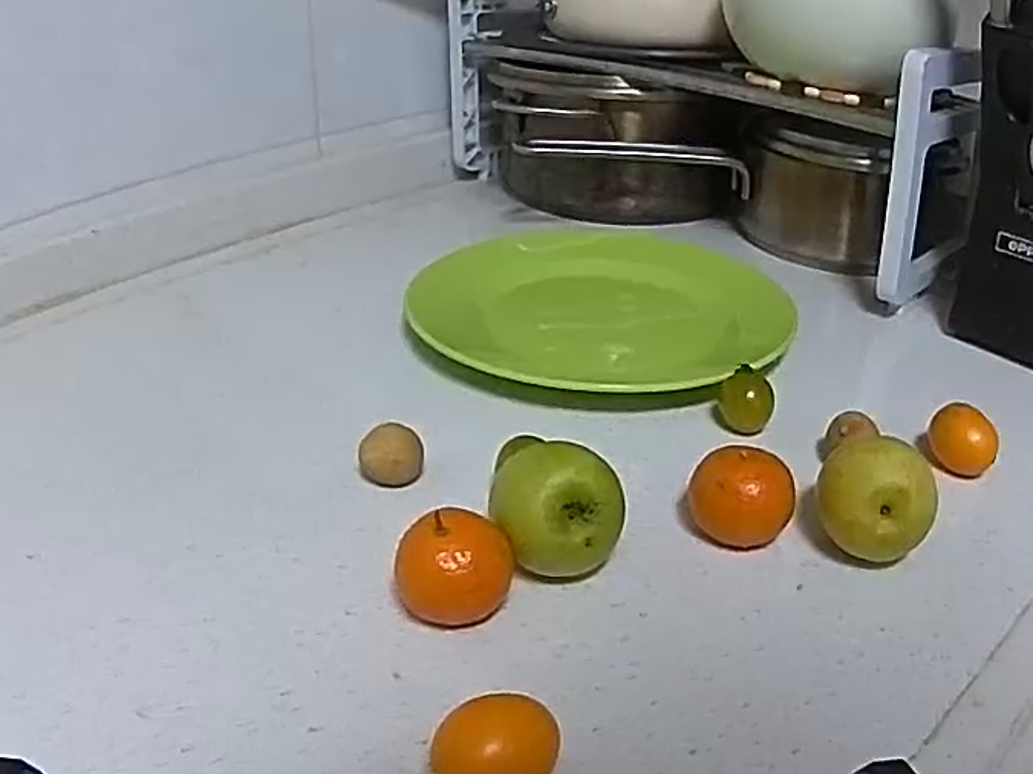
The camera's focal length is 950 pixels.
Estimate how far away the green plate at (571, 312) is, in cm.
53.6
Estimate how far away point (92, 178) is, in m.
0.60
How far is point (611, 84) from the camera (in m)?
0.61
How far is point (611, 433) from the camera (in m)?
0.44
